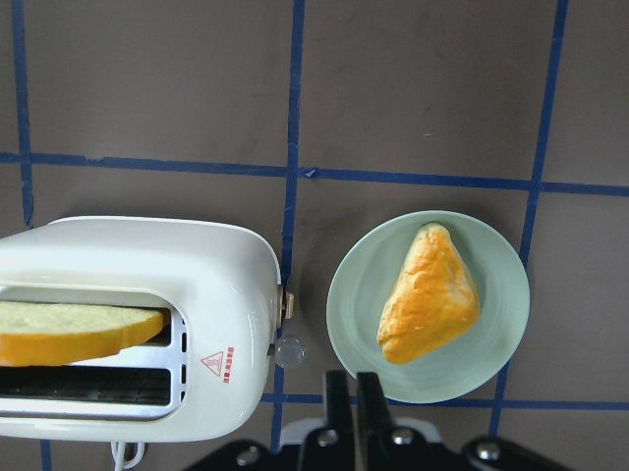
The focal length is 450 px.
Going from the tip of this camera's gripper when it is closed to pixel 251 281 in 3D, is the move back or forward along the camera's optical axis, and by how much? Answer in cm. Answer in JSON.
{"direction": "forward", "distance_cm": 14.7}

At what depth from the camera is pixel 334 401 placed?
137mm

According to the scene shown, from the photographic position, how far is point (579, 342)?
481mm

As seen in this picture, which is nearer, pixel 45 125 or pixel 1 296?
pixel 1 296

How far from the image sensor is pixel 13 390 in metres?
0.305

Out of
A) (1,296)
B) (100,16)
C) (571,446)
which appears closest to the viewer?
(1,296)

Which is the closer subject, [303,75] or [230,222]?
[303,75]

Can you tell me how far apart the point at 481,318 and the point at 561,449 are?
0.198m

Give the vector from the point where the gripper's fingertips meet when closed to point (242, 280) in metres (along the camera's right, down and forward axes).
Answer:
(-0.062, -0.029, 0.140)

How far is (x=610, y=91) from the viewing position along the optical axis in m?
0.426

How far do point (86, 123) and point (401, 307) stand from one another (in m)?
0.334

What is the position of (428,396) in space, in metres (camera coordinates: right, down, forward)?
(0.110, 0.167, 0.461)

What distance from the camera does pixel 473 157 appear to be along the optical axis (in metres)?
0.434

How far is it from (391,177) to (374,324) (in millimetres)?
149

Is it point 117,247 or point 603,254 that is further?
point 603,254

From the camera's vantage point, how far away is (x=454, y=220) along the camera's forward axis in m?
0.426

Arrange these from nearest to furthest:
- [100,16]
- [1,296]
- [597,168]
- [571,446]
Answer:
[1,296], [100,16], [597,168], [571,446]

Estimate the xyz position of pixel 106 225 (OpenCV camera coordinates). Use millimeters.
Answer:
(-182, -6, 387)

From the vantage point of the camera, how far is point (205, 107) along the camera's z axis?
16.28 inches

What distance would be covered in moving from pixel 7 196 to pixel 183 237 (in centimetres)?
20.3

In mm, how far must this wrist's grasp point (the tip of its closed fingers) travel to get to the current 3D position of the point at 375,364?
320

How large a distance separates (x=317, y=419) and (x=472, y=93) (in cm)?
36.5

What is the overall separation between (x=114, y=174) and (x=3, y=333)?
241 mm

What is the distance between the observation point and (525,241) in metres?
0.454

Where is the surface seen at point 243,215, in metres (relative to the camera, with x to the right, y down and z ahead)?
(-0.074, -0.017, 0.437)

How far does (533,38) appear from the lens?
1.353 feet

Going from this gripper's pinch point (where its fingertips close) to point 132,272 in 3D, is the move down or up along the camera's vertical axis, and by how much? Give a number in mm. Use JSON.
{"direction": "up", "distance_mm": 35}
